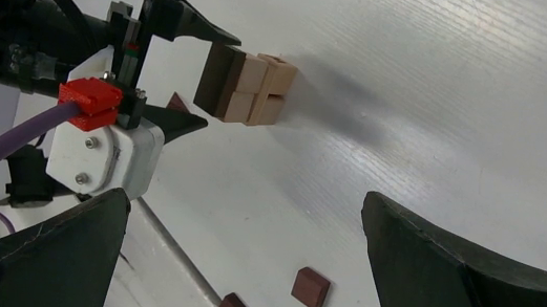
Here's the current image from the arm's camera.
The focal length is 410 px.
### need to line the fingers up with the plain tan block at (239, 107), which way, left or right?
Left.

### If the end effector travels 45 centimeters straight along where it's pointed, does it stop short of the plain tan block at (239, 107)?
No.

